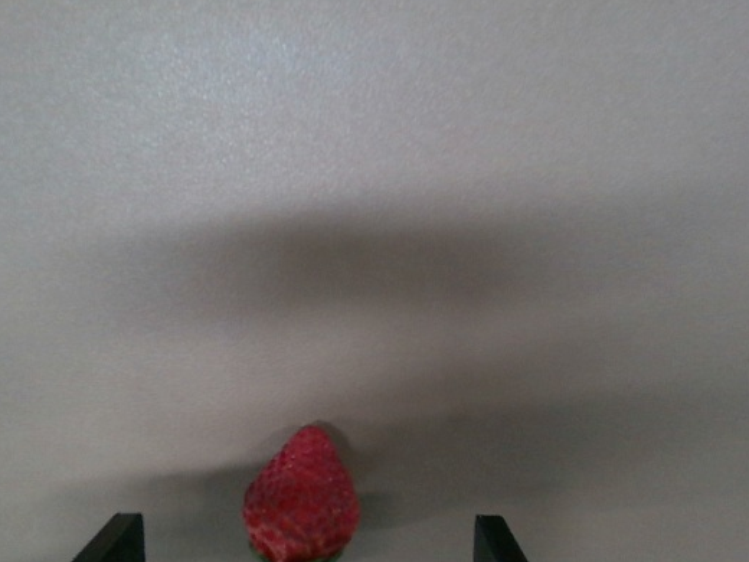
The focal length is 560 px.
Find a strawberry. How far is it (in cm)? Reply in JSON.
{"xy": [301, 510], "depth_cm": 14.8}
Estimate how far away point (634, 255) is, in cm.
15.6
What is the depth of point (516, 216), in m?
0.153
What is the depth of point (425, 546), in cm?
17.6
